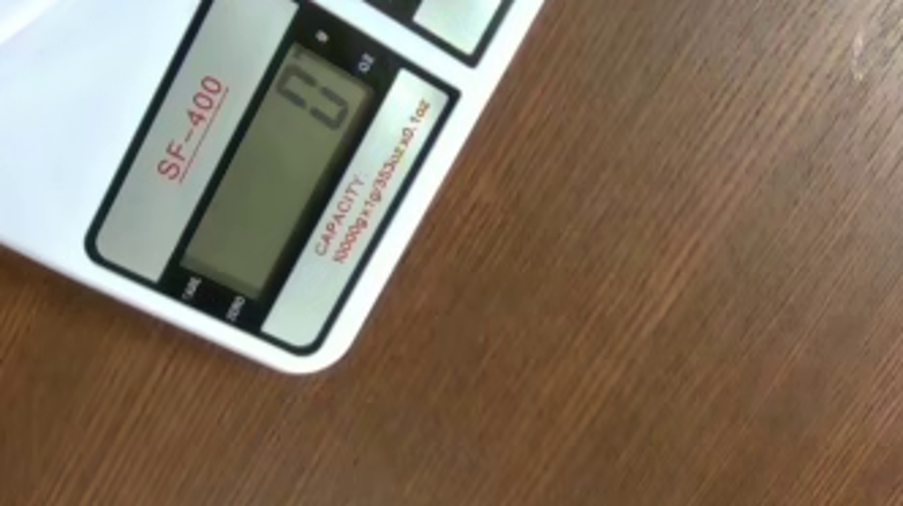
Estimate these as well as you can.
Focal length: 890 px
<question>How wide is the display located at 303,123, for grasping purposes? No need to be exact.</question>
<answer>0.02 m</answer>
